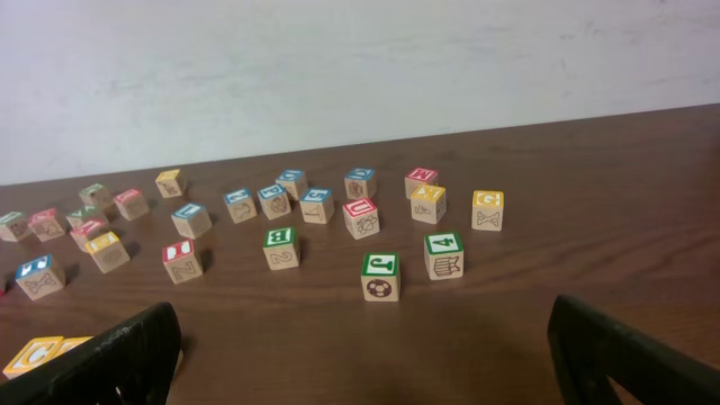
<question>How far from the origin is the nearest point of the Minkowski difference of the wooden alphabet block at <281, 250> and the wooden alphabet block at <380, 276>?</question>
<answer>7.7 cm</answer>
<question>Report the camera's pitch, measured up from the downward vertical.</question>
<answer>58°</answer>
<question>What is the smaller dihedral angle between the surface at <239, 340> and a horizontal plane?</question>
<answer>0°</answer>
